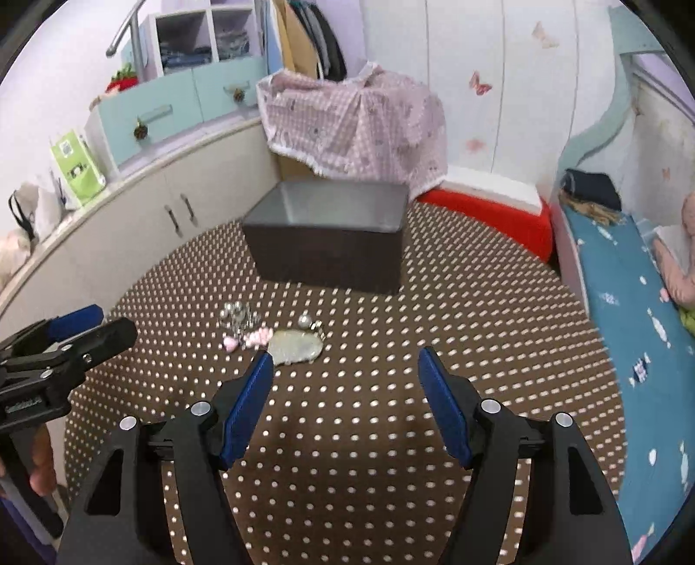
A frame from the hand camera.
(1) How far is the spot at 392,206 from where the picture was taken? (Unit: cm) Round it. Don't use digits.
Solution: Twenty-two centimetres.
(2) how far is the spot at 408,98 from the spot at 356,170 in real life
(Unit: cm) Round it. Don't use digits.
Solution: Forty-eight centimetres.
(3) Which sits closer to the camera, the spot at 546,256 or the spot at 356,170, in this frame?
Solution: The spot at 356,170.
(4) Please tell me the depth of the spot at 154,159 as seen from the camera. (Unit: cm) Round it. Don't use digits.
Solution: Sixty-seven centimetres.
